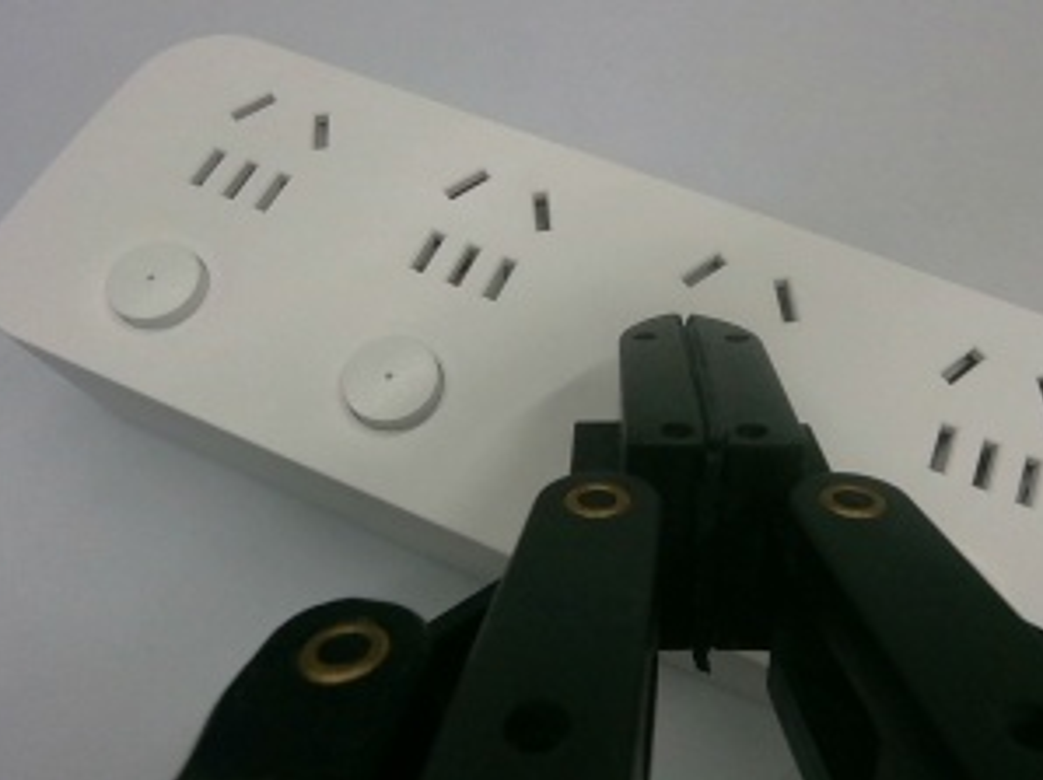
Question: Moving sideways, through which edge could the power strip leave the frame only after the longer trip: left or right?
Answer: right

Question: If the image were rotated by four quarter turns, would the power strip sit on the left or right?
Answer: left

